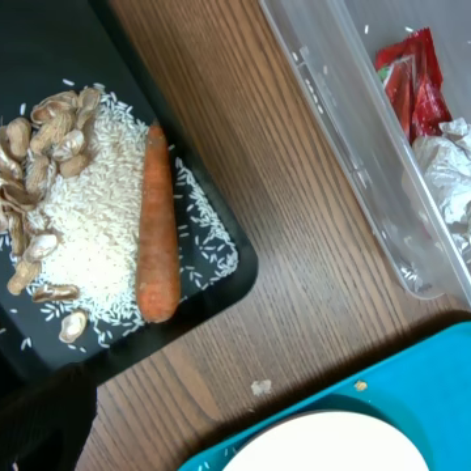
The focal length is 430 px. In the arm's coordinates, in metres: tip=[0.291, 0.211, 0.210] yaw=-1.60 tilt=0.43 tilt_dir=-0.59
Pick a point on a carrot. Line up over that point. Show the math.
Carrot: pixel (151, 224)
Where the gripper would land: (226, 256)
Error right in the image ≈ -0.049 m
Error up in the image ≈ 0.025 m
Image right, in the arm's axes = (cos(yaw), sin(yaw)) = (cos(-1.60), sin(-1.60)) = (-0.029, -1.000)
Image up, in the arm's axes = (-sin(yaw), cos(yaw)) = (1.000, -0.029)
Move = error right * image right + error up * image up = -0.049 * (-0.029, -1.000) + 0.025 * (1.000, -0.029) = (0.026, 0.048) m
New position = tip + move = (0.291, 0.211) + (0.026, 0.048) = (0.317, 0.259) m
Distance to move = sqrt(0.026^2 + 0.048^2) = 0.055 m
Lined up before moving (within 0.02 m)? 0.055 >= 0.02, so no
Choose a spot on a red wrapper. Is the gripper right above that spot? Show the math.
Red wrapper: pixel (415, 85)
Where the gripper would land: (226, 256)
Error right in the image ≈ 0.126 m
Error up in the image ≈ 0.120 m
Image right, in the arm's axes = (cos(yaw), sin(yaw)) = (cos(-1.60), sin(-1.60)) = (-0.029, -1.000)
Image up, in the arm's axes = (-sin(yaw), cos(yaw)) = (1.000, -0.029)
Move = error right * image right + error up * image up = 0.126 * (-0.029, -1.000) + 0.120 * (1.000, -0.029) = (0.116, -0.129) m
New position = tip + move = (0.291, 0.211) + (0.116, -0.129) = (0.407, 0.082) m
Distance to move = sqrt(0.116^2 + (-0.129)^2) = 0.173 m
Lined up (within 0.02 m)? 0.173 >= 0.02, so no
